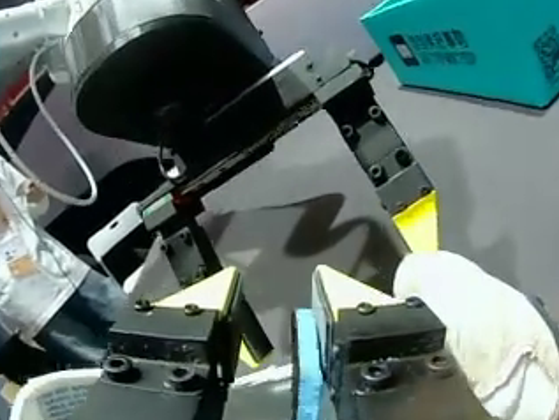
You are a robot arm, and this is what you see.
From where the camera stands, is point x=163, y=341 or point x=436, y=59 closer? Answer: point x=163, y=341
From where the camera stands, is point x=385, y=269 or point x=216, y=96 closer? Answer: point x=216, y=96
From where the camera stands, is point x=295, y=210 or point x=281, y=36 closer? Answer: point x=295, y=210
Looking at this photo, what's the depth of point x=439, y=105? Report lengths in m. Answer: about 0.453 m
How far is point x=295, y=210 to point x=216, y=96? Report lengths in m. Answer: about 0.359 m
